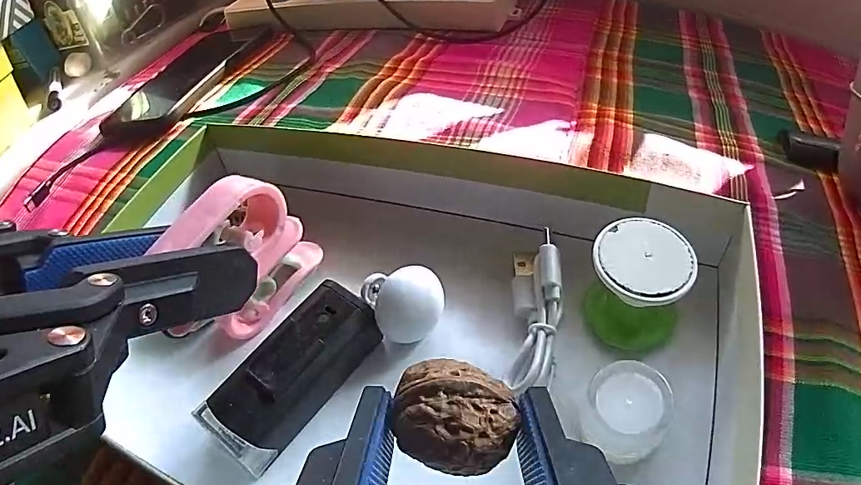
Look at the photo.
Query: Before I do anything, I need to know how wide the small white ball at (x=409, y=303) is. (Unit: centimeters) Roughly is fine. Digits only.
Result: 2
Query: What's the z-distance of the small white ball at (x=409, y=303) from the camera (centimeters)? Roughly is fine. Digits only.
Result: 16
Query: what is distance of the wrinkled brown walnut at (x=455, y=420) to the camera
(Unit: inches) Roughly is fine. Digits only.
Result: 4
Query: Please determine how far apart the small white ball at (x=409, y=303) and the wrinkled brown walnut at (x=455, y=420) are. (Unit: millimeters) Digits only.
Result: 63
